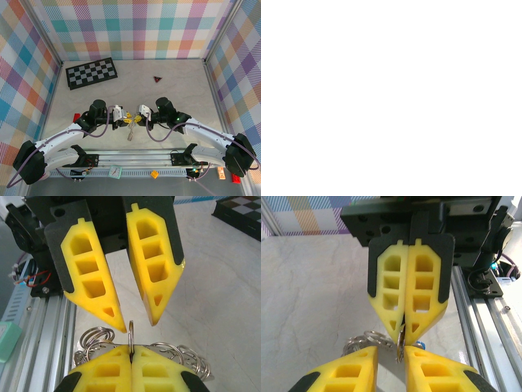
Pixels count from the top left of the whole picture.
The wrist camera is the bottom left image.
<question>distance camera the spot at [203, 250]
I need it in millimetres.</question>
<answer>approximately 407 mm</answer>
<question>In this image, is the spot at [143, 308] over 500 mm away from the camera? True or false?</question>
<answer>false</answer>
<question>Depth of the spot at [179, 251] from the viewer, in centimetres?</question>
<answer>approximately 8.8 cm</answer>
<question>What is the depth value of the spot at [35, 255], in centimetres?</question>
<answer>approximately 33.8 cm</answer>
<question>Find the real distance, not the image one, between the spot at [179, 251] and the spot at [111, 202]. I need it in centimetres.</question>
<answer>approximately 5.2 cm</answer>
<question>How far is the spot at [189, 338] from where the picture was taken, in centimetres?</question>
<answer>approximately 27.0 cm</answer>
